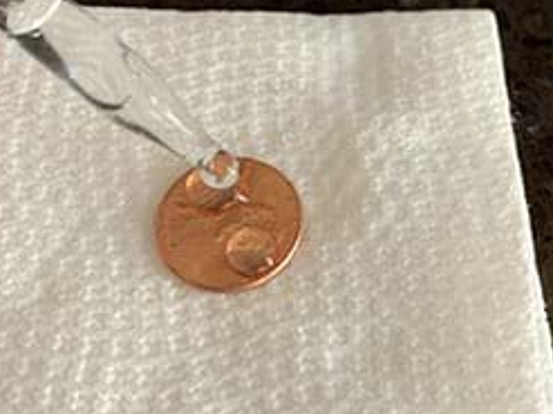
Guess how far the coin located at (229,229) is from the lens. About 21.4 centimeters
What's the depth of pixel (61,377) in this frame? About 19.9 centimeters
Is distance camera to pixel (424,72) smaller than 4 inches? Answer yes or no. No
